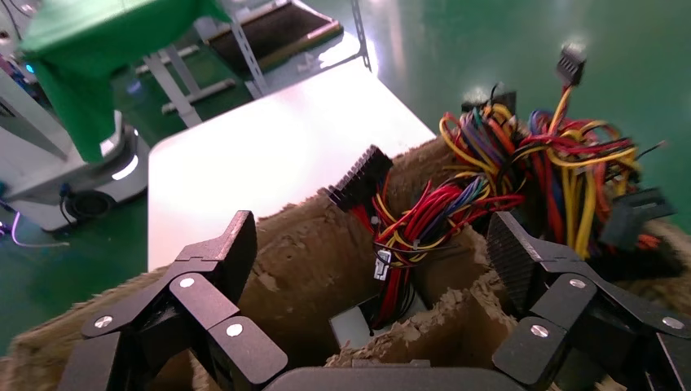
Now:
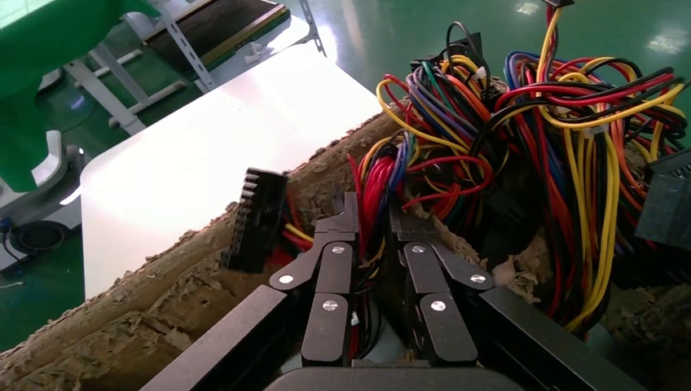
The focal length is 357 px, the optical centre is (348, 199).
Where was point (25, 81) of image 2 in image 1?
[111, 66]
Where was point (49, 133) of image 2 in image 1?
[115, 112]
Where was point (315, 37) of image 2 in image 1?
[364, 54]
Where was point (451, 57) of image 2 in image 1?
[493, 105]
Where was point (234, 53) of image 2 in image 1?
[287, 60]
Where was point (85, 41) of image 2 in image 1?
[166, 37]
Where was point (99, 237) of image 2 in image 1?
[161, 209]
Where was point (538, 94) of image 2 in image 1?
[547, 142]
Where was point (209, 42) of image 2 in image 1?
[266, 49]
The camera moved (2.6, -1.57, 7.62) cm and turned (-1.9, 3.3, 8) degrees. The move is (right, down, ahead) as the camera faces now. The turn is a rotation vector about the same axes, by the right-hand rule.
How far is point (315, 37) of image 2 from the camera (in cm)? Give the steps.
Same point in image 1: (364, 54)
Lens distortion: small
Without the rotation = (364, 54) rotated by (1.9, -3.3, -8) degrees = (322, 41)
Parallax in x = 322 − 315 = 7 px, too small to triangulate
Depth by eye ≈ 147.0 cm
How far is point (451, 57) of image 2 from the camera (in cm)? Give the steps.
Same point in image 1: (493, 105)
Lens distortion: small
Without the rotation = (493, 105) rotated by (1.9, -3.3, -8) degrees = (456, 77)
Parallax in y = 77 − 57 = 20 px
Pixels from centre = 77 − 199 = -122 px
Depth = (focal length × move down − pixels from centre × move ahead) ÷ parallax = (357 × (-1.57) − (-122) × 7.62) ÷ 20 = (-560.49 − (-929.64)) ÷ 20 = 369.15 ÷ 20 = 18.5 cm
